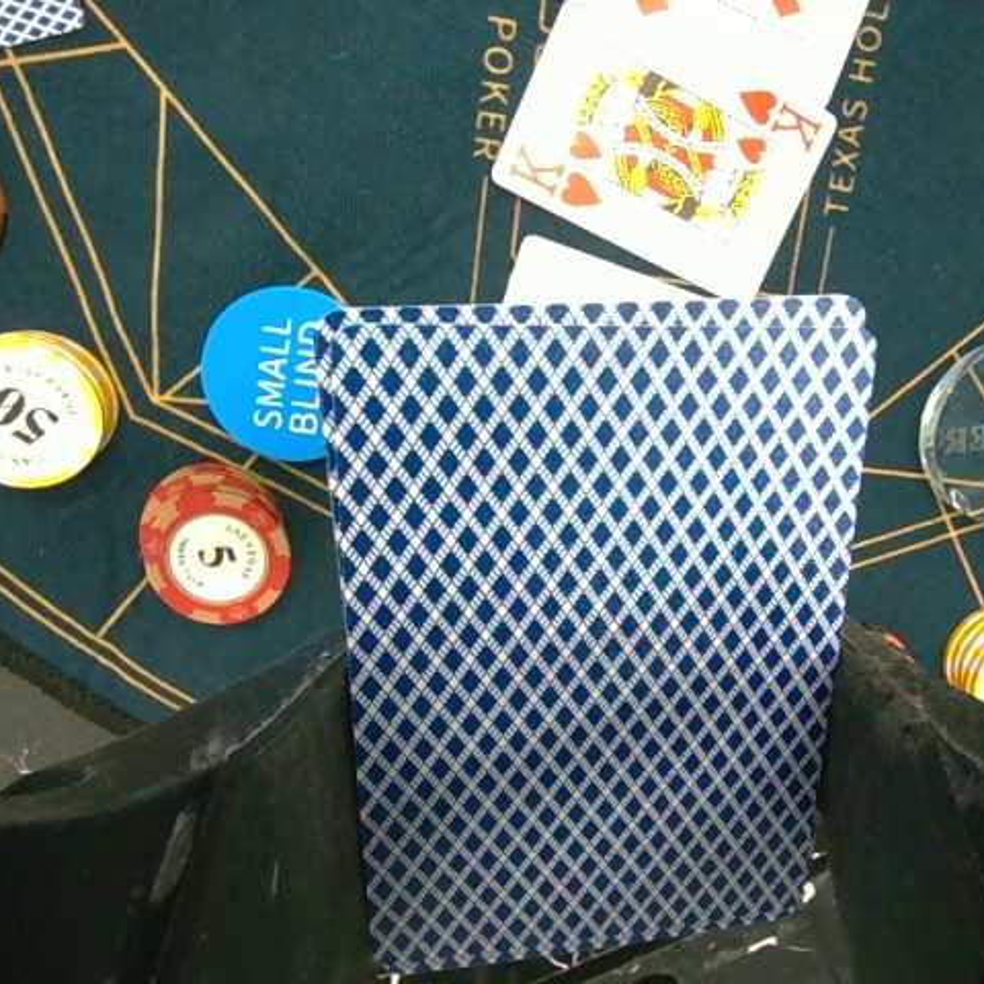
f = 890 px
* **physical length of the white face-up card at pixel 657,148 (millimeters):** 87
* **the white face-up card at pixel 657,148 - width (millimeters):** 56
